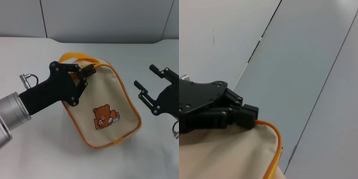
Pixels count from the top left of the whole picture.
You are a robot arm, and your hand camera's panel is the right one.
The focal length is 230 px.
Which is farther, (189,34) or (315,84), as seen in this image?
(189,34)

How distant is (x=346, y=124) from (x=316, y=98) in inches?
4.91

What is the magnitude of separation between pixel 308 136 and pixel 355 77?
20.4 cm

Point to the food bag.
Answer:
(225, 157)

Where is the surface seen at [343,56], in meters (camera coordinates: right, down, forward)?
(0.222, -0.099, 0.665)

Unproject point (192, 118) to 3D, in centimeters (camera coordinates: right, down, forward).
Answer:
(-7.5, 2.9, 22.8)

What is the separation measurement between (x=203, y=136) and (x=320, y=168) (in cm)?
39.6

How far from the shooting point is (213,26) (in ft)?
2.800

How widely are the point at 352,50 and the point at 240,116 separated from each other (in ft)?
1.692

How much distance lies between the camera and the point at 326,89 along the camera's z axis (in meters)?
0.649

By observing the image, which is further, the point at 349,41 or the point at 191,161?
the point at 349,41

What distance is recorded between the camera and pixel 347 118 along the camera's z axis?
568mm

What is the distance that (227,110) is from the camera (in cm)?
23.7

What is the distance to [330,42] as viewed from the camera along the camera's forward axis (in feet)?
2.331

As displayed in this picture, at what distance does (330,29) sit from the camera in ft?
2.410

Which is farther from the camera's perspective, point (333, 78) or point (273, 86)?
point (273, 86)

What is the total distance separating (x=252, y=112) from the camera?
0.791ft

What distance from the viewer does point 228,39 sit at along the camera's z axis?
90.2 centimetres
